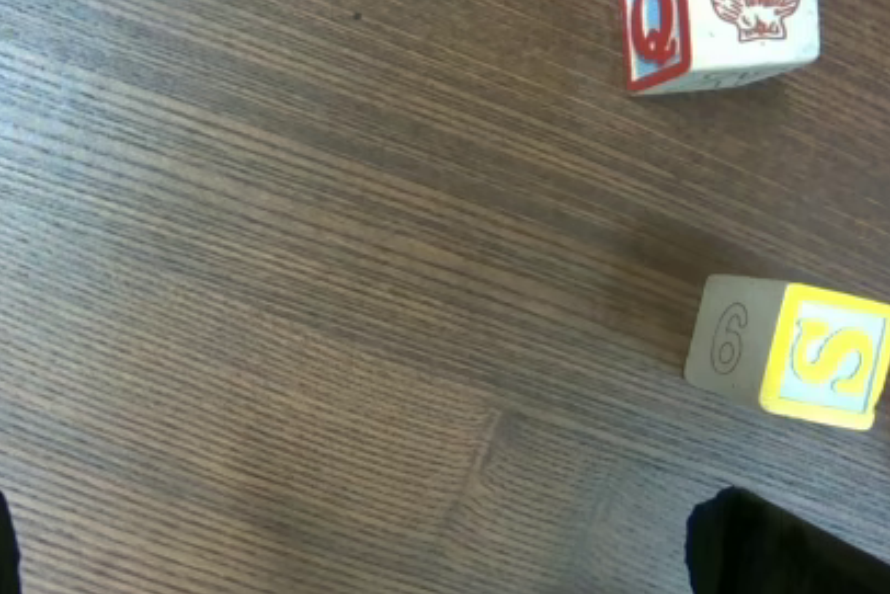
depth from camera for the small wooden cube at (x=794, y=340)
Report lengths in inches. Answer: 6.2 in
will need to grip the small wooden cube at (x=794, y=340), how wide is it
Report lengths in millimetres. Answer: 29 mm
